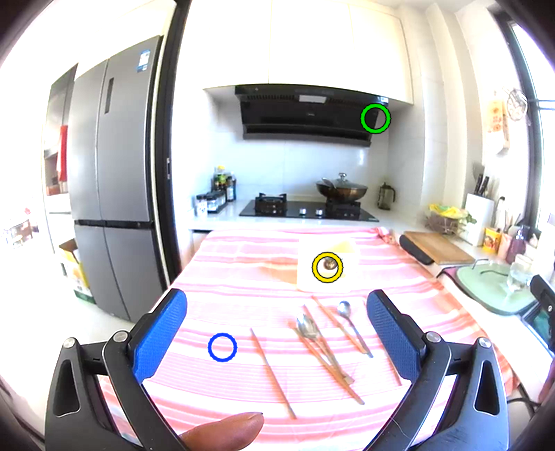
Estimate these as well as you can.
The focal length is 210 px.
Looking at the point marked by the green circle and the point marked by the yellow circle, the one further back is the point marked by the green circle.
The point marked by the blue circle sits 37.5 cm from the camera.
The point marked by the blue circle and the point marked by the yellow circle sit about 32.6 cm from each other.
